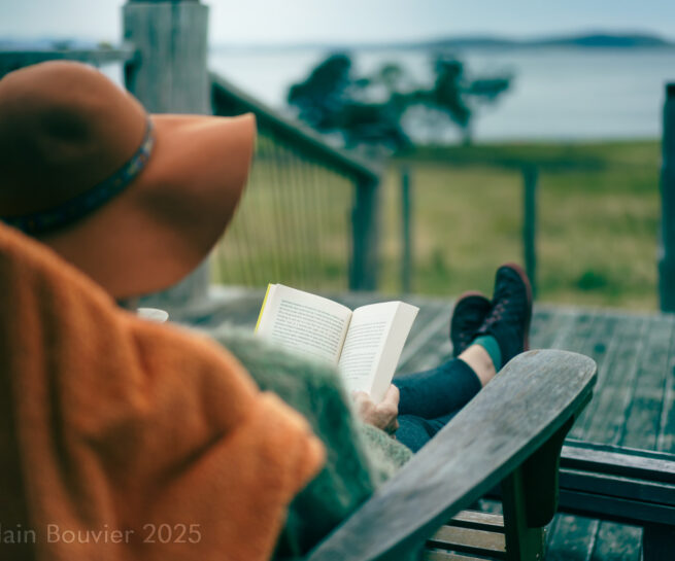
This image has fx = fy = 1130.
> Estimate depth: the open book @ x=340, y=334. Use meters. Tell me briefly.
2.07 meters or so.
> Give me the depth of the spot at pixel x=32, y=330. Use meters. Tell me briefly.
Looks like 1.38 meters.
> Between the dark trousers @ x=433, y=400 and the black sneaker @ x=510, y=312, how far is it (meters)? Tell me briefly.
Roughly 0.42 meters in a straight line.
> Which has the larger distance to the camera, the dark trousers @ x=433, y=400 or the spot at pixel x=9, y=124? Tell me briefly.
Farther: the dark trousers @ x=433, y=400
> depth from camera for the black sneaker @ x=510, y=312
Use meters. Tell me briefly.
It's 2.59 meters away.
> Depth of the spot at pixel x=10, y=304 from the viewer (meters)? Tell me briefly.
Around 1.38 meters.
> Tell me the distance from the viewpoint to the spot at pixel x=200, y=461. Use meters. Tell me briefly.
I'd estimate 1.42 meters.
